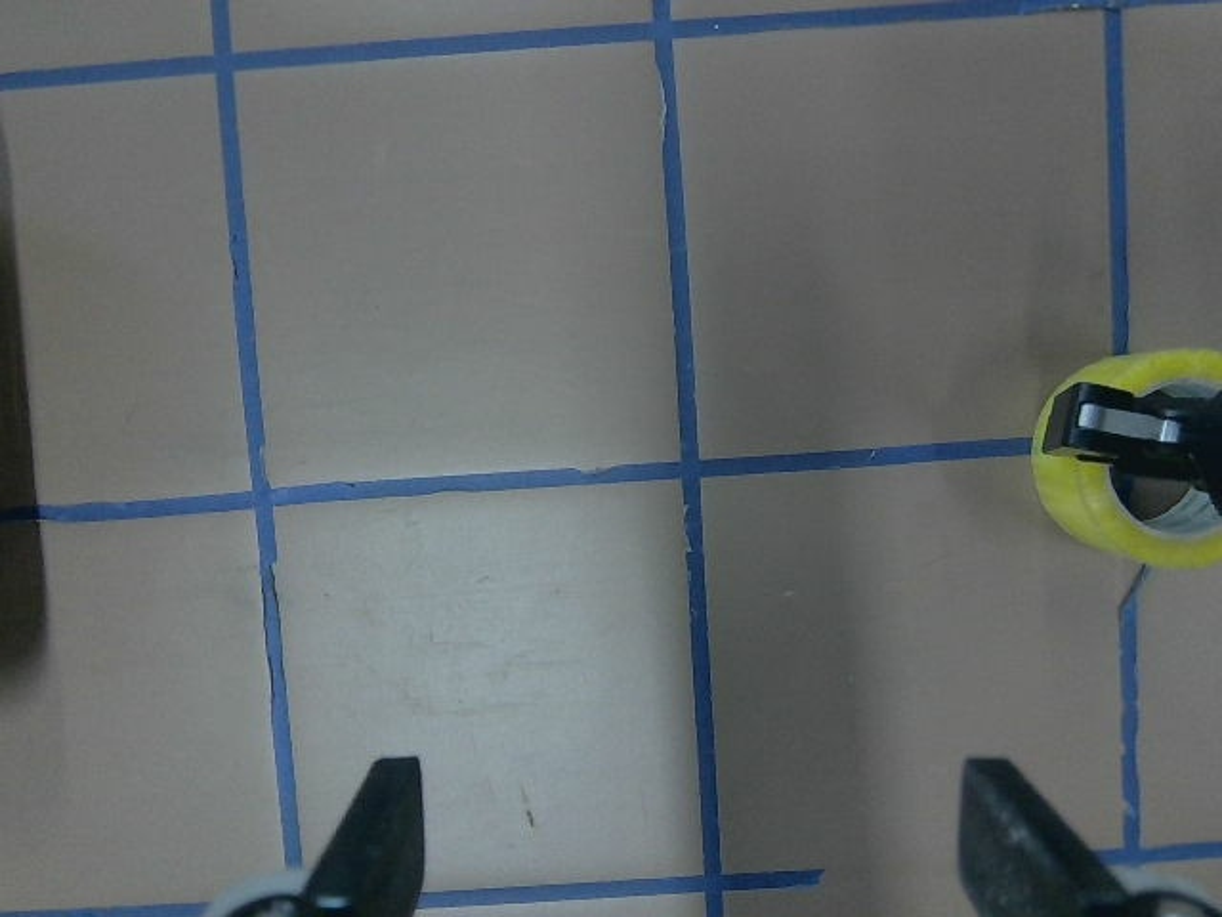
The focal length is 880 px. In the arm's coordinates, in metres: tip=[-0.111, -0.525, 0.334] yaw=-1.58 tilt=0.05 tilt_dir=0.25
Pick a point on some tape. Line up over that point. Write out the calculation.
Tape: at (1075, 488)
Going straight down, the gripper lands at: (647, 532)
Gap right in the picture ≈ 0.217 m
Gap up in the picture ≈ 0.026 m
Picture right, in the arm's axes = (cos(yaw), sin(yaw)) = (cos(-1.58), sin(-1.58)) = (-0.009, -1.000)
Picture up, in the arm's axes = (-sin(yaw), cos(yaw)) = (1.000, -0.009)
Move = gap right × picture right + gap up × picture up = 0.217 × (-0.009, -1.000) + 0.026 × (1.000, -0.009) = (0.024, -0.217) m
Goal = tip + move = (-0.111, -0.525) + (0.024, -0.217) = (-0.087, -0.742) m
Length of the move = √(0.024² + (-0.217)²) = 0.218 m
Already lined up (within 0.02 m)? 0.218 ≥ 0.02, so no
